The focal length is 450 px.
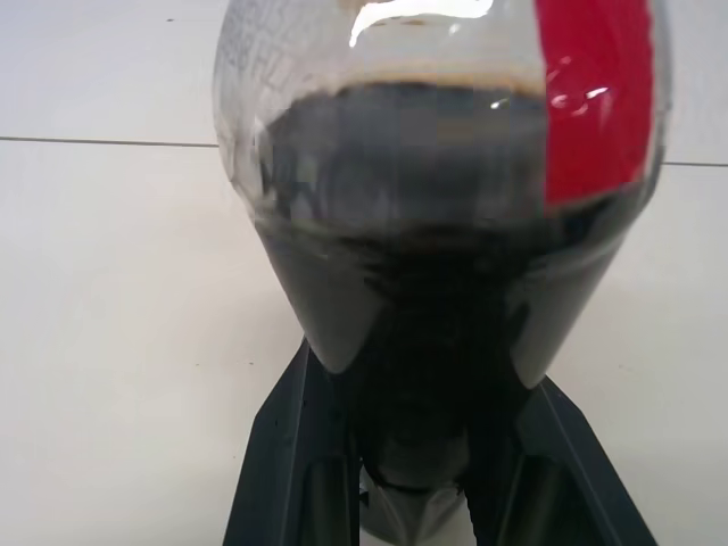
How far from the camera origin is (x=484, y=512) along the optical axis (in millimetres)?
70

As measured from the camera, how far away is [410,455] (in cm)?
6.8

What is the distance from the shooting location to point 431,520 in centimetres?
8.3

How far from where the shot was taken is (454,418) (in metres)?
0.064

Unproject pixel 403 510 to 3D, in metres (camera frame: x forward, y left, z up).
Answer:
(0.079, -0.007, -0.042)

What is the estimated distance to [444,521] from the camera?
92mm

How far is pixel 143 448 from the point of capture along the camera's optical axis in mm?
117

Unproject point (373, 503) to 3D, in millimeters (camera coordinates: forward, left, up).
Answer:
(80, -2, -41)

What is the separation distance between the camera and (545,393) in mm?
74

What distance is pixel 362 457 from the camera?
2.80 inches

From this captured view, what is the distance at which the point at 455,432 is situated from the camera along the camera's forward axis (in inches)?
2.59

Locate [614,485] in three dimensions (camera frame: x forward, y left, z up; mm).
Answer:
(61, -35, -29)
